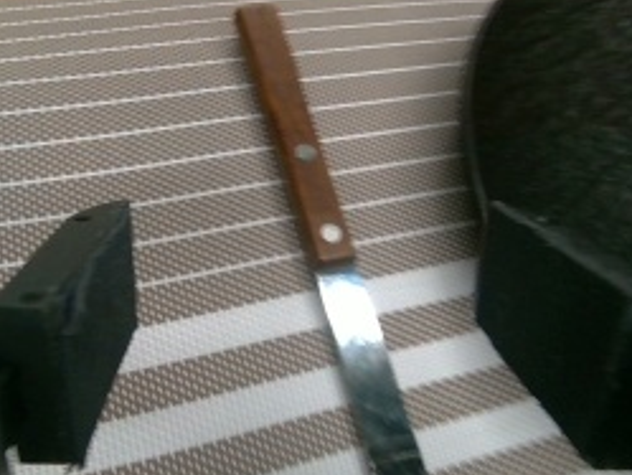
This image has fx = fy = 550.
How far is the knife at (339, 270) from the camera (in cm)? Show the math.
Real span ≈ 1.2 cm
Edge pixels: (315, 278), (354, 266)
Apparent span = √((354 − 315)² + (278 − 266)²) = 41 px
Distance from the camera = focal length × real span / apparent span = 550 × 1.2 / 41 = 16.1 cm
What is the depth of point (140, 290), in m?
0.158
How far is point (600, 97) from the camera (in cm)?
19.9
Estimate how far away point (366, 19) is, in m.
0.220
